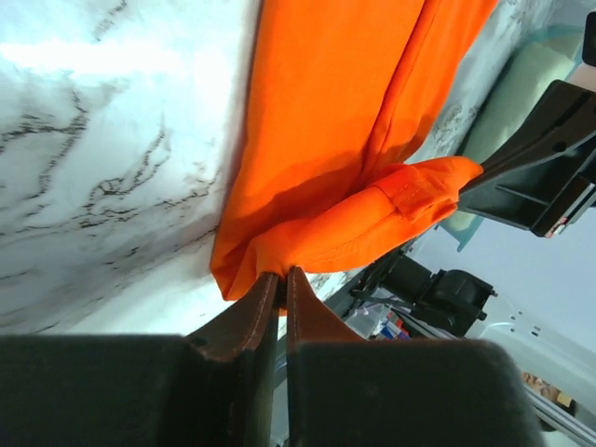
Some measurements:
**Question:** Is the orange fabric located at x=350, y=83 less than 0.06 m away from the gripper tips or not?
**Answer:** no

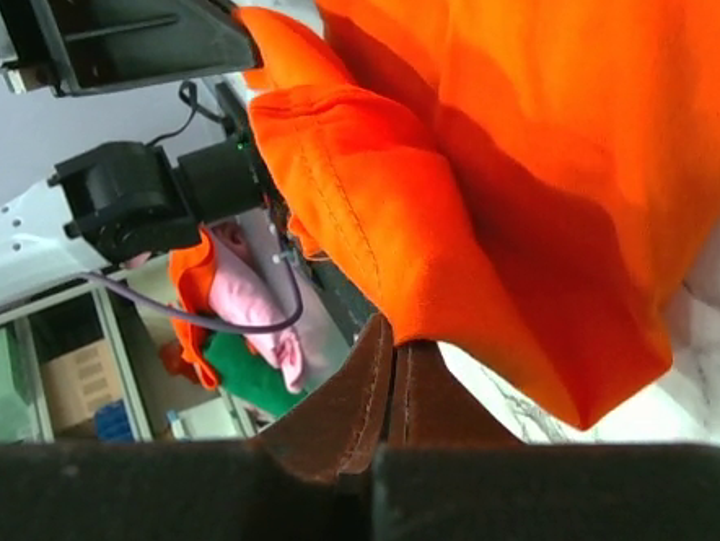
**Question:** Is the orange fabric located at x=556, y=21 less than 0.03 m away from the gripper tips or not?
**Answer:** no

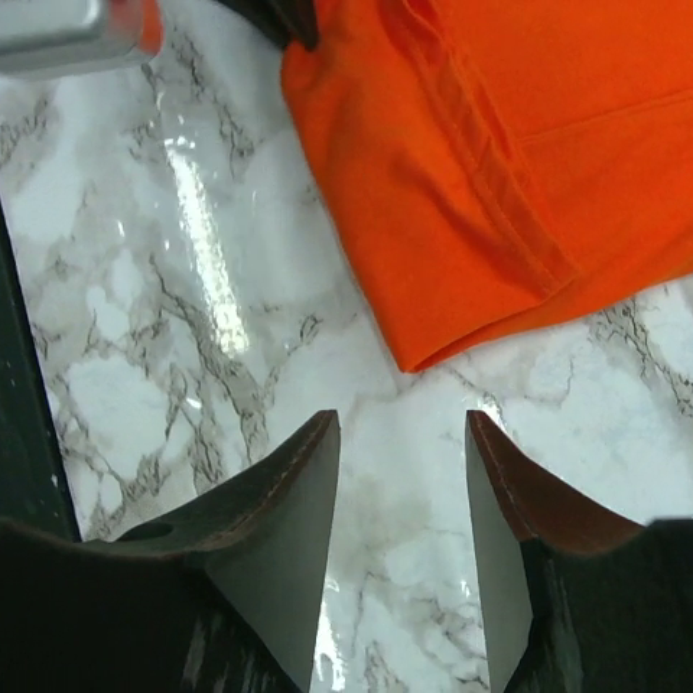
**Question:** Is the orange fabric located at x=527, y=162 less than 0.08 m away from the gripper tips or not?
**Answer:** no

